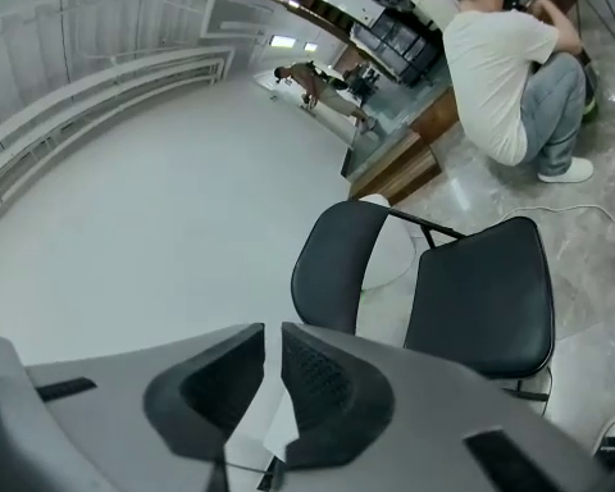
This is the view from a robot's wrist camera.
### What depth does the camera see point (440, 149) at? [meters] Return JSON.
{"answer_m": 1.517}

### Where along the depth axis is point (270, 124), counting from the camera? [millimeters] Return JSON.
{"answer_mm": 2150}

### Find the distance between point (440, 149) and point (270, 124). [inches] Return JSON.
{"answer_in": 74.9}

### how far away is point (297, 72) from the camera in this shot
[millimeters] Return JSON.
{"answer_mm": 2467}

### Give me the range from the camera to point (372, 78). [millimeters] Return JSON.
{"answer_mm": 4912}

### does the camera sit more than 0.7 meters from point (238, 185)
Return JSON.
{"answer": true}

